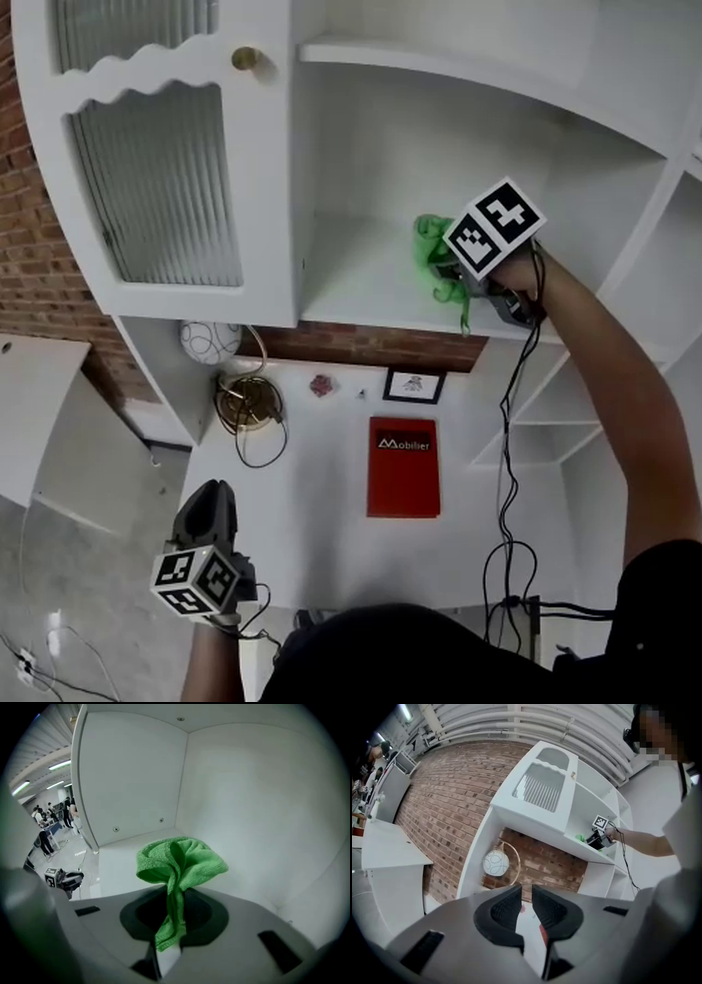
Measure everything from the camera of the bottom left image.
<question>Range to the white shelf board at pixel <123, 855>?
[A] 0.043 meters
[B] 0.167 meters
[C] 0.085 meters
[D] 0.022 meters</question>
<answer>[B] 0.167 meters</answer>
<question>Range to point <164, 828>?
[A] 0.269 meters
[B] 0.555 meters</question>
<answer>[A] 0.269 meters</answer>
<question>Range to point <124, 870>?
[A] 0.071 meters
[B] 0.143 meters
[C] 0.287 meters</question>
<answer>[B] 0.143 meters</answer>
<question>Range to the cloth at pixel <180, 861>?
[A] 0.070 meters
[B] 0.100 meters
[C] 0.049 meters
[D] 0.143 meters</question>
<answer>[B] 0.100 meters</answer>
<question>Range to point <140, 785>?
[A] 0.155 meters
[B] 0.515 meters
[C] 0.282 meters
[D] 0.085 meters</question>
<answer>[A] 0.155 meters</answer>
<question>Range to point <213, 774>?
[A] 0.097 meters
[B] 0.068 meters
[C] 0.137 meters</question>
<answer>[C] 0.137 meters</answer>
